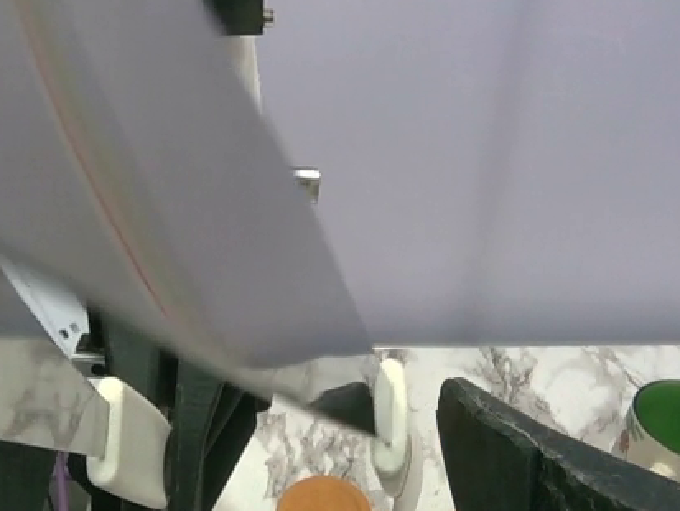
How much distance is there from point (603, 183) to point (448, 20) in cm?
26.4

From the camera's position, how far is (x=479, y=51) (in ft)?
2.236

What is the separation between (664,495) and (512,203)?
71.3 centimetres

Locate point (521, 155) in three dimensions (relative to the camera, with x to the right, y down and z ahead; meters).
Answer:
(0.196, -0.108, 0.743)

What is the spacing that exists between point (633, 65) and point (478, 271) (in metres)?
0.272

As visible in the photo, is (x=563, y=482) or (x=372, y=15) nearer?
(x=563, y=482)

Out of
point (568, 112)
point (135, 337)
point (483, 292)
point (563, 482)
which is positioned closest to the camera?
point (563, 482)

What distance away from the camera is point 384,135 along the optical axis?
0.718m

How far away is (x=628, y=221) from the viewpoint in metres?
0.796

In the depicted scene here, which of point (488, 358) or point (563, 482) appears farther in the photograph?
point (488, 358)

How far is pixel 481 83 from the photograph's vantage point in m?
0.697

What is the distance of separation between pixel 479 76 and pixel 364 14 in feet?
0.447

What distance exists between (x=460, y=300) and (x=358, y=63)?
0.328 meters

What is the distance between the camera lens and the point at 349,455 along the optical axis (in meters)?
0.663

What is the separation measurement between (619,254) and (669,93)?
0.195 metres

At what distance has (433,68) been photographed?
686 mm

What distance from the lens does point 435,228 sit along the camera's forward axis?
2.562ft

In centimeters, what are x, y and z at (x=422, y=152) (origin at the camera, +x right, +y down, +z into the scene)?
(8.8, -11.1, 73.2)

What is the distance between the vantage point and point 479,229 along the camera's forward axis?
30.98 inches

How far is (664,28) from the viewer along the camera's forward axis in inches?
27.04

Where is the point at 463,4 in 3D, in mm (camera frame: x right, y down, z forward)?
(117, -241, 657)

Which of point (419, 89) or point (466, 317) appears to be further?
point (466, 317)

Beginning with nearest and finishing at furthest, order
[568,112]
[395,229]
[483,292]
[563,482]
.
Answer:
[563,482], [568,112], [395,229], [483,292]
